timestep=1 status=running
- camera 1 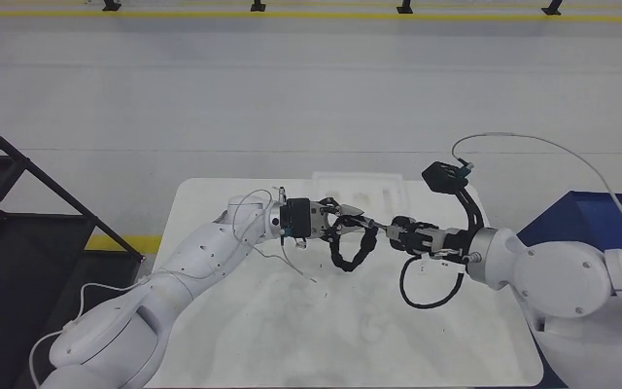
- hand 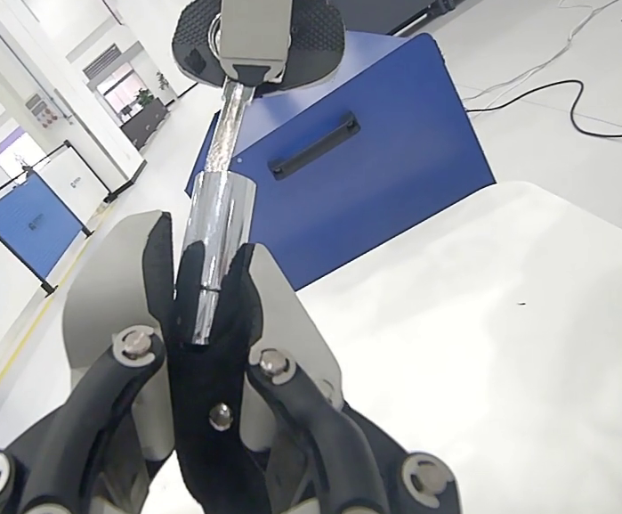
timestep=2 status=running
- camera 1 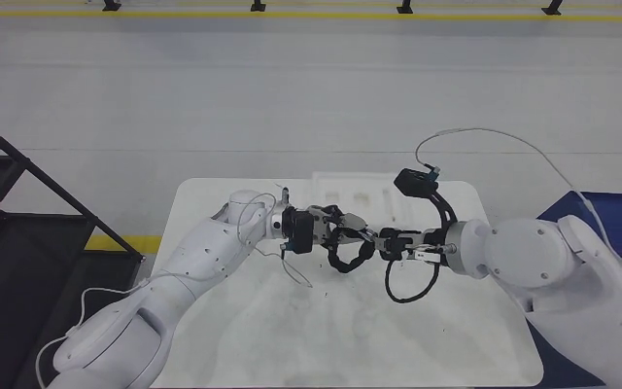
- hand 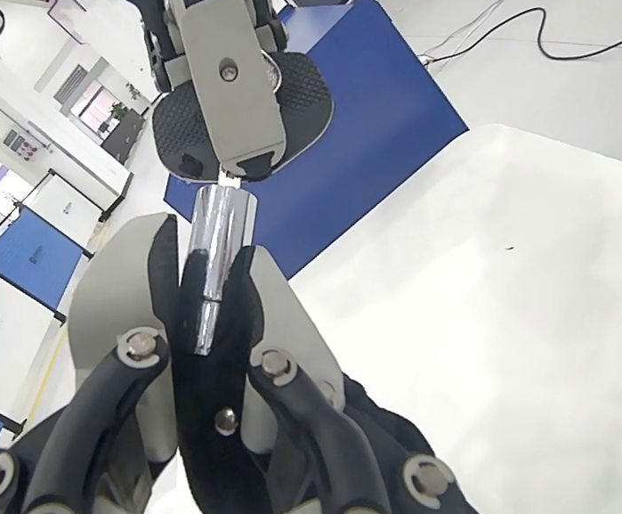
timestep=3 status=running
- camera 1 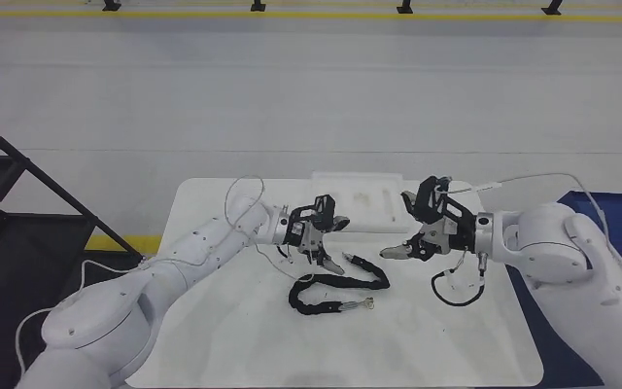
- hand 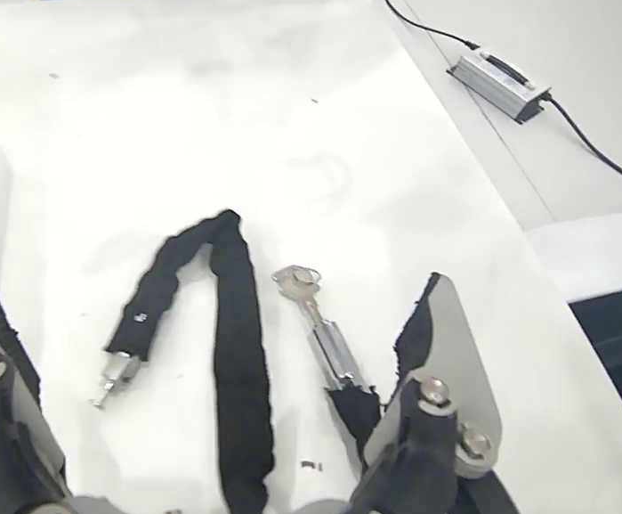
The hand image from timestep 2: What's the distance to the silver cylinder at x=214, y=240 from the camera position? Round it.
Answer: 5 in from the camera.
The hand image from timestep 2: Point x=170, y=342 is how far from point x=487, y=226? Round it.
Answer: It's about 18 in.
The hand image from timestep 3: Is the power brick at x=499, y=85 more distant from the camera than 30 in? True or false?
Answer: true
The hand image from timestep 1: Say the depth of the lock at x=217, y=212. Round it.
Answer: About 5 in from the camera.
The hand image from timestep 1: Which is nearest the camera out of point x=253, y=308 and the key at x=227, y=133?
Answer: Point x=253, y=308 is nearer the lens.
